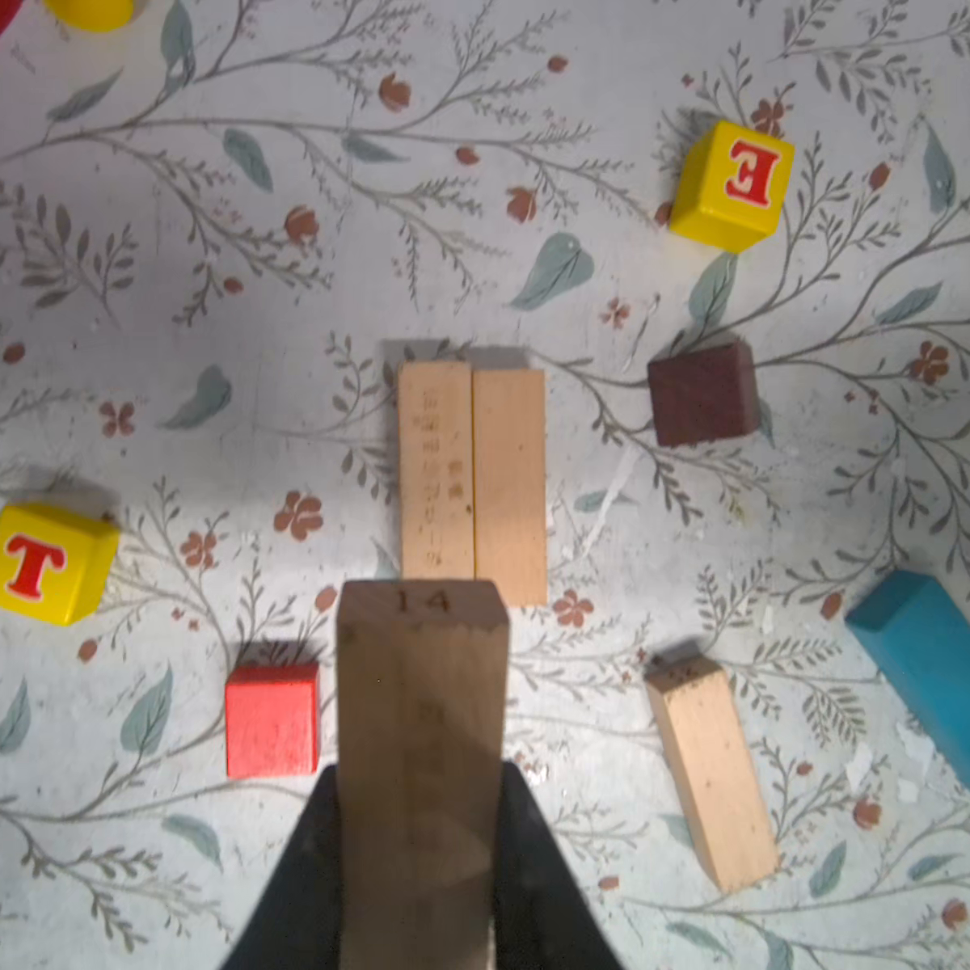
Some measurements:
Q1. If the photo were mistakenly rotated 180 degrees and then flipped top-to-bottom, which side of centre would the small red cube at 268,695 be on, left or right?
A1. right

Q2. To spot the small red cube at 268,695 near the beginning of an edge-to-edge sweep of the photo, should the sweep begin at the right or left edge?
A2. left

